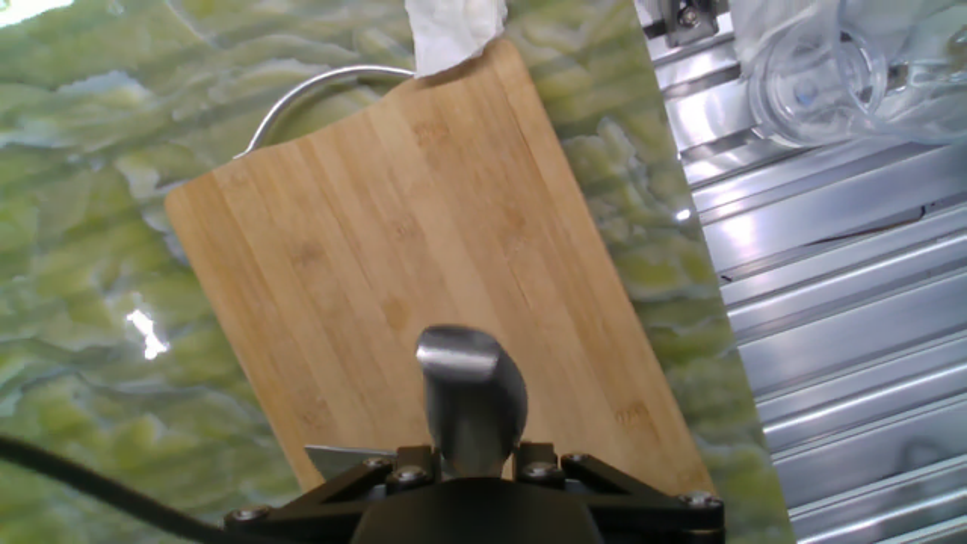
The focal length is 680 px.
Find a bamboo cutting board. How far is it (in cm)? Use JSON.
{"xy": [401, 224], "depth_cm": 41.5}
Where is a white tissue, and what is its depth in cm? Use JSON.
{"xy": [455, 24], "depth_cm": 40.2}
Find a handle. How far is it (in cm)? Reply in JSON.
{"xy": [354, 70], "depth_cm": 41.6}
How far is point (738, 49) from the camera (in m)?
0.414
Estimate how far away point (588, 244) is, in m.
0.415
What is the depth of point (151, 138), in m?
0.432
